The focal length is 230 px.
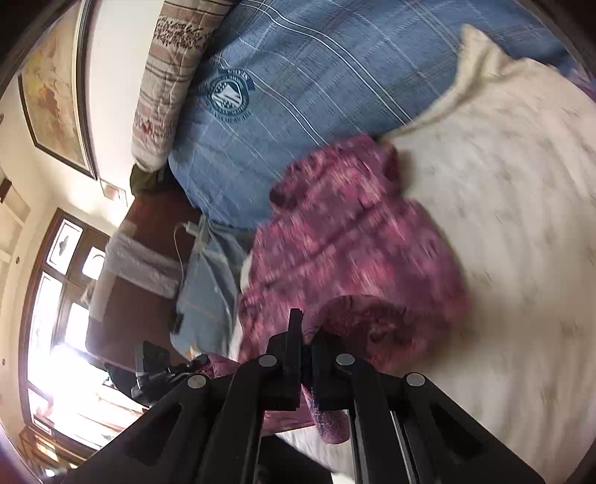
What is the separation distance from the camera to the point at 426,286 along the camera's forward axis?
15.9 centimetres

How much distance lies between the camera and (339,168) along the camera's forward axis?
32.2 cm

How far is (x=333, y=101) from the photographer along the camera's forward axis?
323mm

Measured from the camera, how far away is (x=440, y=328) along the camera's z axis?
0.135 meters

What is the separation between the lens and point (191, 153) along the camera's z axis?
23.78 inches

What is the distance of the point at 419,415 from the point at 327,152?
0.393m

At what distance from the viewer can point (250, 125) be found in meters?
0.446

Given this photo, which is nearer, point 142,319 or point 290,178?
point 290,178

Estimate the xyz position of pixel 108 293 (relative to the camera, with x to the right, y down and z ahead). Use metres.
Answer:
(-0.709, 0.144, 0.603)

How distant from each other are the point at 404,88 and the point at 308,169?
0.233m

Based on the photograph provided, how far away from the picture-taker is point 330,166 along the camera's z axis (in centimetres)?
34.6

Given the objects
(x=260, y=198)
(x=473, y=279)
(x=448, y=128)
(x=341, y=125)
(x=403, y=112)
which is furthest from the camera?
(x=260, y=198)

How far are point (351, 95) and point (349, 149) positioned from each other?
98mm

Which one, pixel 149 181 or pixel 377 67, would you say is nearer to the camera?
pixel 377 67

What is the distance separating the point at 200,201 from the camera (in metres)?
0.746

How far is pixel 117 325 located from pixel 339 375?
0.880 m

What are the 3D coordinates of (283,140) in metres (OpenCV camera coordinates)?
(-0.041, -0.237, 0.437)
